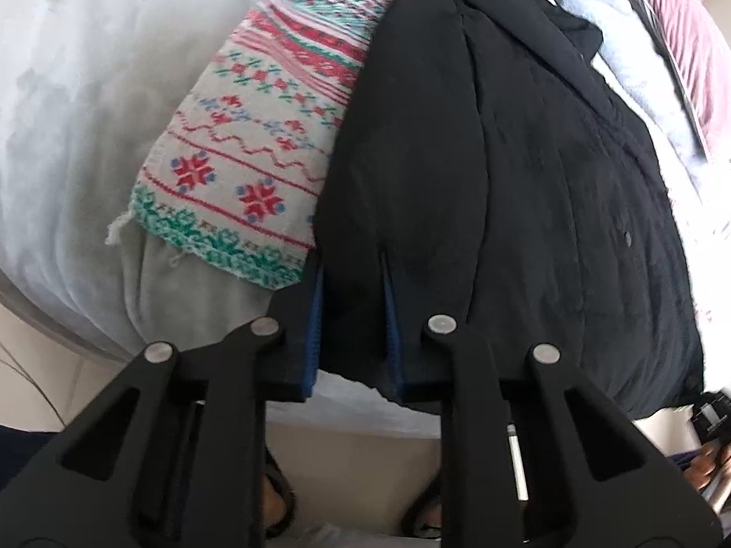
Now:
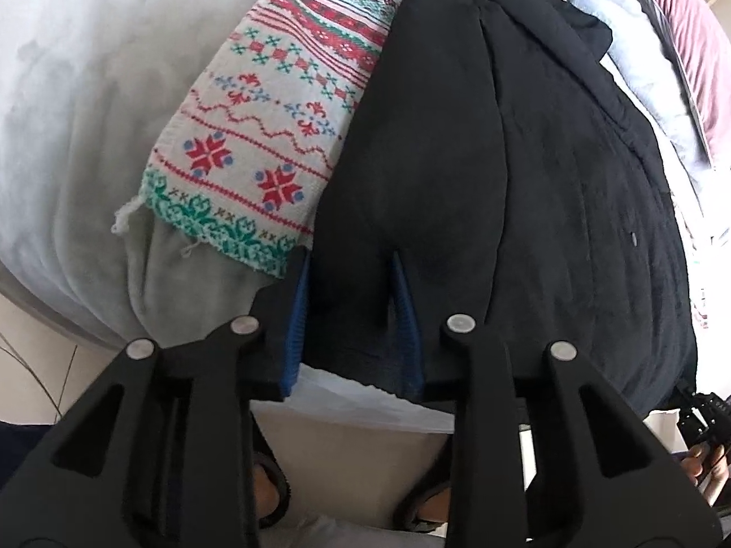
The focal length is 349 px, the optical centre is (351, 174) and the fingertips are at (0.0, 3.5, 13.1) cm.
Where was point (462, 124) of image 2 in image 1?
[442, 135]
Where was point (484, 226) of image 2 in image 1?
[465, 233]
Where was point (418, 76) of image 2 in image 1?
[397, 91]
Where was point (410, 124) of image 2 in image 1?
[388, 137]
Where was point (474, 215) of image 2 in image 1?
[454, 223]
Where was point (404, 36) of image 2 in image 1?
[385, 50]
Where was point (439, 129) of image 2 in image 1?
[417, 141]
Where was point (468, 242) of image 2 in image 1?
[449, 245]
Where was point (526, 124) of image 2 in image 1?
[509, 129]
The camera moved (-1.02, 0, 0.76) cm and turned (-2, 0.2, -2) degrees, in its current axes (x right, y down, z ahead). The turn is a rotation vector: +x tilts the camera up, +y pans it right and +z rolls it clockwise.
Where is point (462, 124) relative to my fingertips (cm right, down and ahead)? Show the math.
Match in image 1: (442, 135)
Lens distortion: too large to triangulate
Estimated depth ≈ 18.3 cm
Right of the camera ≈ 6.0 cm
Down from the camera ≈ -2.7 cm
Offset = (right, down, depth) - fingertips = (6.0, -2.7, 18.3) - (0.0, 3.5, 13.1) = (6.0, -6.2, 5.2) cm
Between the fingers? no
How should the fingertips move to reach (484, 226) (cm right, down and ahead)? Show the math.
Match in image 1: (465, 233)
Lens distortion: too large to triangulate
Estimated depth ≈ 15.8 cm
Right of the camera ≈ 6.4 cm
Down from the camera ≈ 2.5 cm
Offset = (right, down, depth) - fingertips = (6.4, 2.5, 15.8) - (0.0, 3.5, 13.1) = (6.4, -1.0, 2.7) cm
Between the fingers? no
